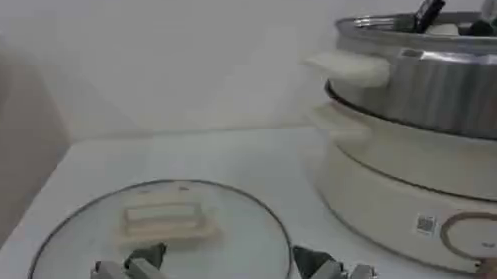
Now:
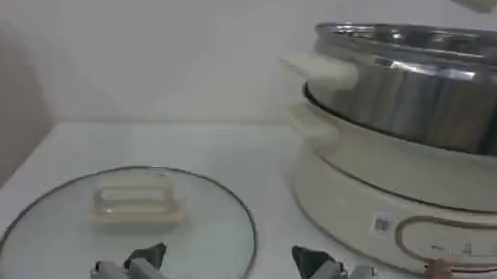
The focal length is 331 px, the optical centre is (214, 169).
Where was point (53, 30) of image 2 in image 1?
[65, 52]
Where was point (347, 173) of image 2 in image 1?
[381, 172]
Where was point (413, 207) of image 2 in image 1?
[459, 203]
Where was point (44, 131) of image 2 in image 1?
[62, 152]
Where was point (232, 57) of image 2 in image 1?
[244, 63]
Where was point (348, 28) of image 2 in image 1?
[367, 21]
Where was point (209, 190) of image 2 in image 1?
[234, 200]
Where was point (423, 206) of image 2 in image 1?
[470, 202]
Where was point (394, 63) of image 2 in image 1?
[425, 54]
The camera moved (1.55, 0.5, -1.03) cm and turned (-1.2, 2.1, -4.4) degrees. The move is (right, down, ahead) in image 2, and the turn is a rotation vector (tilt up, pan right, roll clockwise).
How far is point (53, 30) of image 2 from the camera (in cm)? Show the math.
Match in image 1: (65, 52)
Lens distortion: small
Without the rotation = (65, 52) rotated by (1.2, -2.1, 4.4) degrees = (59, 30)
Parallax in x = 59 - 53 = 6 px, too small to triangulate
Depth: about 58.4 cm
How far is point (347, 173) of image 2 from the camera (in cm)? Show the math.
Match in image 1: (381, 172)
Lens distortion: small
Without the rotation = (381, 172) rotated by (1.2, -2.1, 4.4) degrees = (366, 177)
Parallax in x = 366 - 347 = 19 px
Pixels from centre = 366 - 214 = 152 px
Depth = (focal length * move right - pixels from centre * move ahead) / parallax = (331 * 1.55 - 152 * (-1.03)) / 19 = (513.05 - (-156.56)) / 19 = 669.61 / 19 = 35.2 cm
